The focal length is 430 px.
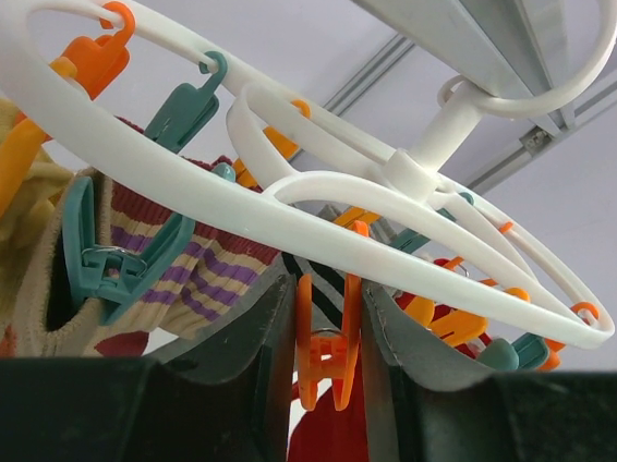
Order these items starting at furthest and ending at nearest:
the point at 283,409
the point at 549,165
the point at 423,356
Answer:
the point at 549,165, the point at 283,409, the point at 423,356

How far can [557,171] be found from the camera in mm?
658

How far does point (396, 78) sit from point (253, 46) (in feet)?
1.030

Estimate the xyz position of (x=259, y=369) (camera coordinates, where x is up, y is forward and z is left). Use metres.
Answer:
(-0.024, 0.075, 0.008)

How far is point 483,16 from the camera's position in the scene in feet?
0.320

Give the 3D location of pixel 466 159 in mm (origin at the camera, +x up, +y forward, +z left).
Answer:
(122, 719, -270)

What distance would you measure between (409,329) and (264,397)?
3.6cm

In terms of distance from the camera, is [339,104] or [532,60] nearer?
[532,60]

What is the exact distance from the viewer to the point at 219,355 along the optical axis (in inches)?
3.14

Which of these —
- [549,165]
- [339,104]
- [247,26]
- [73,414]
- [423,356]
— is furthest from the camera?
[339,104]

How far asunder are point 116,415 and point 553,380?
34mm

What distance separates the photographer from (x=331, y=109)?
0.862 metres

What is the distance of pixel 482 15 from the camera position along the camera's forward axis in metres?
0.097

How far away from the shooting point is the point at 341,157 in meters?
0.187

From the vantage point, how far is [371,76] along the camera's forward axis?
2.658 ft

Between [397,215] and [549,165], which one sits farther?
[549,165]

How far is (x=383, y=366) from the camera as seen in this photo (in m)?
0.076

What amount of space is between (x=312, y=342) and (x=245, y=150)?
0.227 ft

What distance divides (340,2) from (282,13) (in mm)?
100

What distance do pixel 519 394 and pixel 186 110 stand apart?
163mm

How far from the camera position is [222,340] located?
89 mm

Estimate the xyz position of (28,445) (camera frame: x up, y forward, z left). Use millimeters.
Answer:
(-15, 31, 20)

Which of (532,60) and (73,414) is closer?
(73,414)
